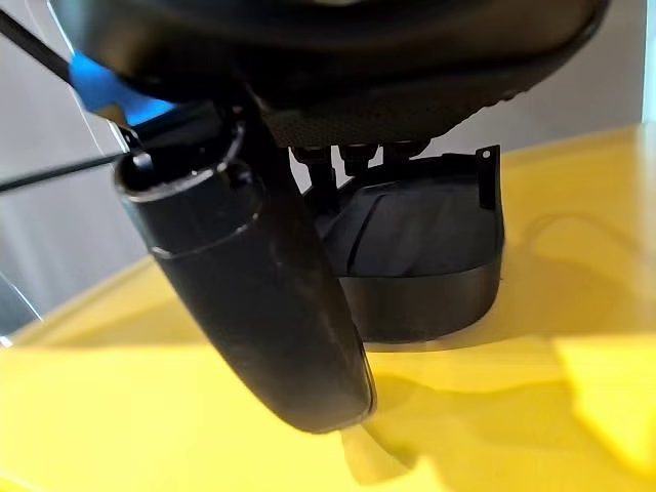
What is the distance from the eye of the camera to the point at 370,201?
0.238m

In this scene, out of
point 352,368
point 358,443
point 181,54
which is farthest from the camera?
point 358,443

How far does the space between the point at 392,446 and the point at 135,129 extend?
0.130m

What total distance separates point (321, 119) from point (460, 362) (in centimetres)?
12.8

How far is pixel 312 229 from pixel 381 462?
10.0 cm

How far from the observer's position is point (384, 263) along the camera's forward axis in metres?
0.165

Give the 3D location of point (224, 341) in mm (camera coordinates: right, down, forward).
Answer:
(-21, 18, 63)

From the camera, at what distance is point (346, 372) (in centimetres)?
7.6

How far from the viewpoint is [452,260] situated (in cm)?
15.1

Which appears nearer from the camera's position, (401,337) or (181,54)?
(181,54)

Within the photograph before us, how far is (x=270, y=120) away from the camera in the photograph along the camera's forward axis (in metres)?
0.062

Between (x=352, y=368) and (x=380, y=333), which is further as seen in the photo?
(x=380, y=333)

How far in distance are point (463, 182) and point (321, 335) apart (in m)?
0.200

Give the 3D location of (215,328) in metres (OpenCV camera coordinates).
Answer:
(-0.022, 0.014, 0.061)

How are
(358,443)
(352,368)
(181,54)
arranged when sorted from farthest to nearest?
1. (358,443)
2. (352,368)
3. (181,54)

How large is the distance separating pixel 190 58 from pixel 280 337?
0.050 m

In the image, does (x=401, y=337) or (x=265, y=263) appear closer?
(x=265, y=263)

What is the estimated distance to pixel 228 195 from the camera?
0.050 m

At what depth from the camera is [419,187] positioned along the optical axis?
0.787 ft

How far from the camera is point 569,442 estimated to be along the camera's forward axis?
0.367 feet

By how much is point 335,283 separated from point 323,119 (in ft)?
0.119

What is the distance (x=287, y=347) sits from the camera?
0.214ft

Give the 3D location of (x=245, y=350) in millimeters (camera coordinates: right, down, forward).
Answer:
(-17, 19, 64)
